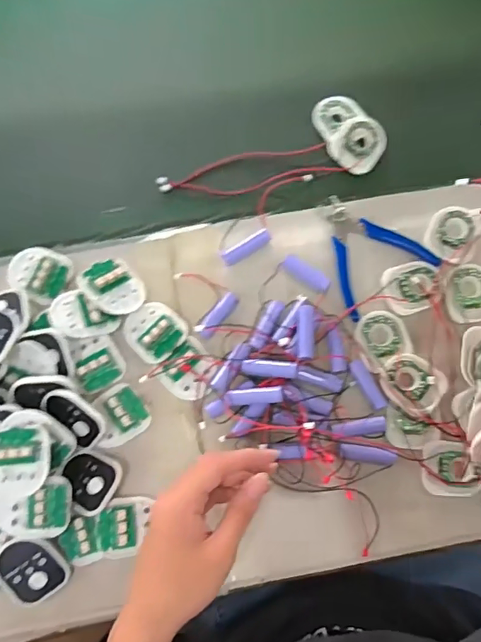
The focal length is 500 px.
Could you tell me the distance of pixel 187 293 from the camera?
49.1cm

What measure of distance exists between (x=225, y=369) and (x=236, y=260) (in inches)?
4.37

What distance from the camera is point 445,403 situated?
0.438 meters

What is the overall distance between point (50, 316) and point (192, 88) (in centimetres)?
49.8

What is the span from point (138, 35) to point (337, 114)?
36.3 cm

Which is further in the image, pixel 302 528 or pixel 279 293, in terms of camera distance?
pixel 279 293

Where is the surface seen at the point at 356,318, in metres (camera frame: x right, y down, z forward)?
(0.113, 0.003, 0.466)

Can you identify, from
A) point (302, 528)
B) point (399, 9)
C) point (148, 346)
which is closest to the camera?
point (302, 528)

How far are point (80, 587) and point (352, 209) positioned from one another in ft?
1.427

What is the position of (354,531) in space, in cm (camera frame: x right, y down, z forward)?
(10.4, 19.1, 41.3)

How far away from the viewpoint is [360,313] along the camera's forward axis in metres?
0.469

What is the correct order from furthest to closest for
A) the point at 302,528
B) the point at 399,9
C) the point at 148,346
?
the point at 399,9 > the point at 148,346 > the point at 302,528

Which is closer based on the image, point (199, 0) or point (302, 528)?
point (302, 528)

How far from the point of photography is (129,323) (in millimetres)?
481

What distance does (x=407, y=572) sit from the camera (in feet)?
1.619

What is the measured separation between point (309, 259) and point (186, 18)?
463 millimetres

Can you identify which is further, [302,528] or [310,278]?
[310,278]

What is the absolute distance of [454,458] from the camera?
1.373 feet

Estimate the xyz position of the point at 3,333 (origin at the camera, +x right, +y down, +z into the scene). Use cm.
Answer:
(-20.2, 1.7, 45.2)

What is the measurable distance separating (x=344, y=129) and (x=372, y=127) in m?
0.029

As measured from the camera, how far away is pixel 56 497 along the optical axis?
41.4 cm

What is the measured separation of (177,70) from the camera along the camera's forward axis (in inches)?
31.68

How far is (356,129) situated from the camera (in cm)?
54.5
